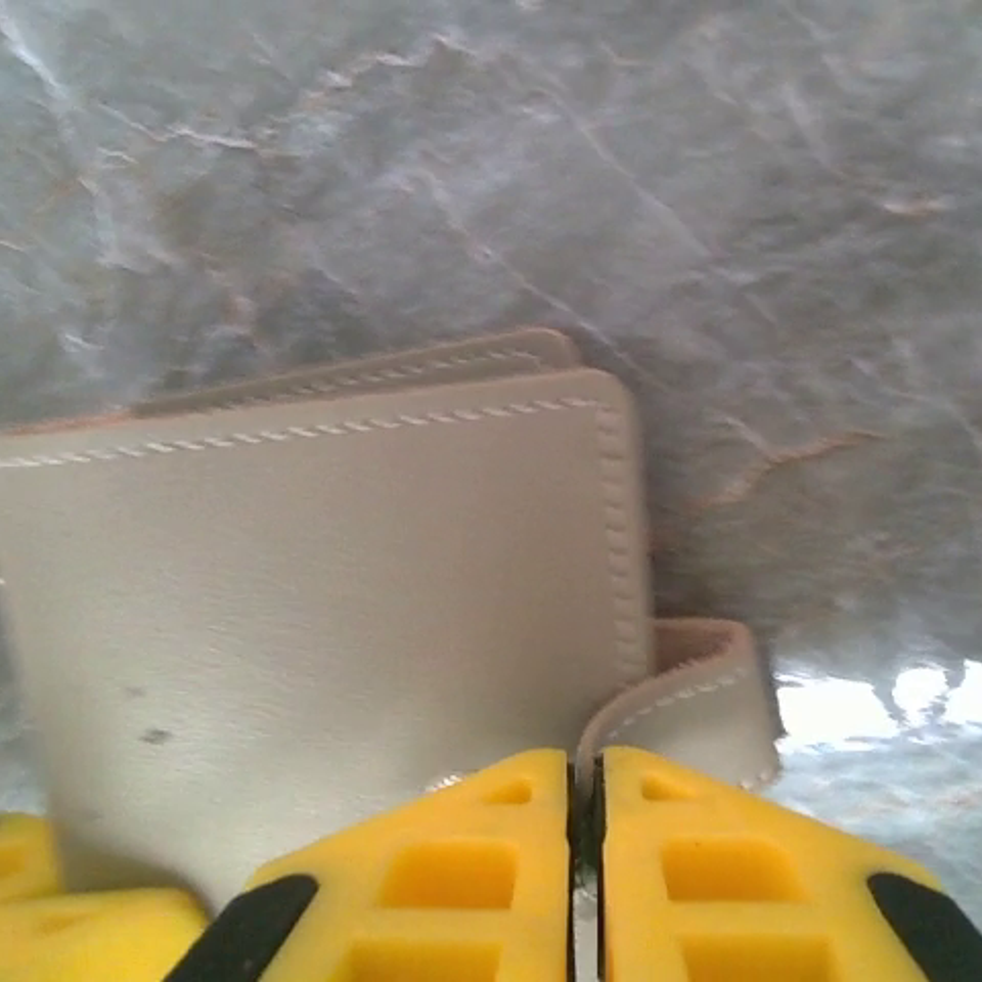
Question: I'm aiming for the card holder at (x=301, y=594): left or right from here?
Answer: Left.

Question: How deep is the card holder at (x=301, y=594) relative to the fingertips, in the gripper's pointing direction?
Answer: 1.4 centimetres.

